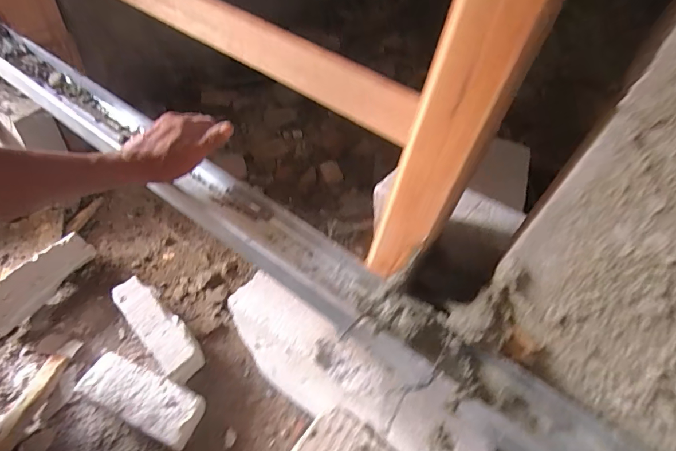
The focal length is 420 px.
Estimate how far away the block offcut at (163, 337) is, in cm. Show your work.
Endpoints: (126, 280), (193, 375)
True size ≈ 20.1 cm
Apparent size = sqrt((193 - 126)^2 + (375 - 280)^2) = 116 px
Distance from the camera = focal length * true size / apparent size = 420 * 20.1 / 116 = 72.8 cm
